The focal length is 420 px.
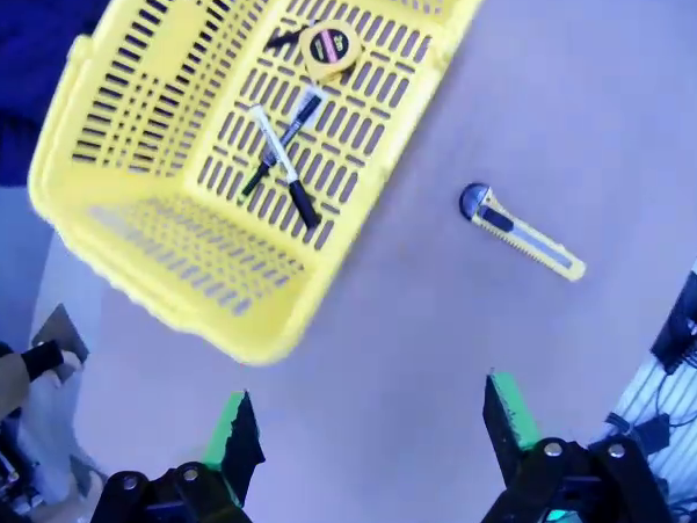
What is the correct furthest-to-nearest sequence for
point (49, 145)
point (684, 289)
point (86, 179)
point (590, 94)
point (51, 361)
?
point (51, 361), point (684, 289), point (590, 94), point (86, 179), point (49, 145)

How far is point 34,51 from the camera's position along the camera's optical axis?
13.10 inches

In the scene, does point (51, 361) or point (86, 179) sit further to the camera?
point (51, 361)

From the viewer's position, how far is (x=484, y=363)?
0.406m

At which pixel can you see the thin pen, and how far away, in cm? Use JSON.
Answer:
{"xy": [269, 162], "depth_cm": 41.0}

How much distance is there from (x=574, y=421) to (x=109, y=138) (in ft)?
1.780

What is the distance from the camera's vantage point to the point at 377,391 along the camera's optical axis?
429 mm

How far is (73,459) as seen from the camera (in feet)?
5.473

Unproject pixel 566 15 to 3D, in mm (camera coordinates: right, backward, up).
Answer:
(234, -351, 262)

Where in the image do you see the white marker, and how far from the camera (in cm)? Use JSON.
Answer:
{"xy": [269, 132], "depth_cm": 39.3}

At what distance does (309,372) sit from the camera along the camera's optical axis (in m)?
0.441

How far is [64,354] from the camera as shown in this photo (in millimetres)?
1563

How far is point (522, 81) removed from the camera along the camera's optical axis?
0.371 metres

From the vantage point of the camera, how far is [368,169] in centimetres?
21.9

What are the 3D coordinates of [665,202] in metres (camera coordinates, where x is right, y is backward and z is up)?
(0.336, -0.353, 0.063)

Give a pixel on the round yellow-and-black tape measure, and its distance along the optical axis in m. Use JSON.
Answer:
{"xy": [328, 51], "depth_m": 0.373}

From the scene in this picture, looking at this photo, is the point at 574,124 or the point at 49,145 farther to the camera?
the point at 574,124

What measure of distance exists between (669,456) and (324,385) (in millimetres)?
601

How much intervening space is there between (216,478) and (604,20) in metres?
0.512

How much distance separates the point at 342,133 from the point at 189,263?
0.201 meters
